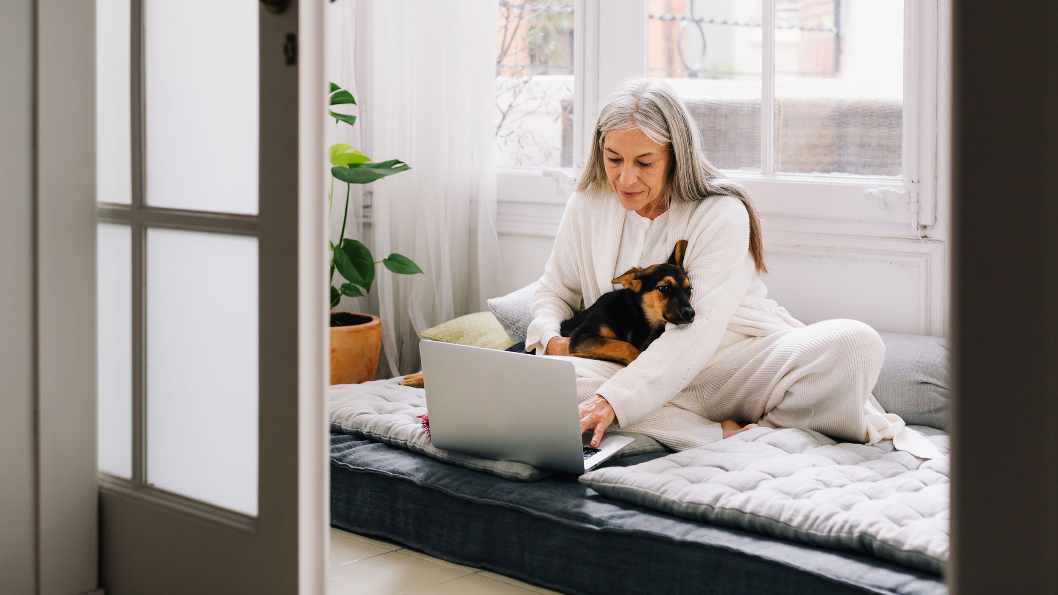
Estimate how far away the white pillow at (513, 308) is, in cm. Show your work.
Endpoints: (487, 305), (539, 284)
True size ≈ 17.2 cm
Size in pixels = √((539 − 487)² + (305 − 284)²) = 56 px
Focal length ≈ 910 px
Distance = focal length × true size ÷ size in pixels = 910 × 17.2 ÷ 56 = 279.5 cm
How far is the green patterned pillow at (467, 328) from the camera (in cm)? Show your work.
Endpoints: (422, 330), (514, 343)
True size ≈ 28.8 cm
Size in pixels = √((514 − 422)² + (343 − 330)²) = 93 px
Distance = focal length × true size ÷ size in pixels = 910 × 28.8 ÷ 93 = 281.8 cm
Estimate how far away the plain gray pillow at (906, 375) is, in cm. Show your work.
Endpoints: (910, 334), (910, 424)
True size ≈ 22.5 cm
Size in pixels = 424 − 334 = 90 px
Distance = focal length × true size ÷ size in pixels = 910 × 22.5 ÷ 90 = 227.5 cm
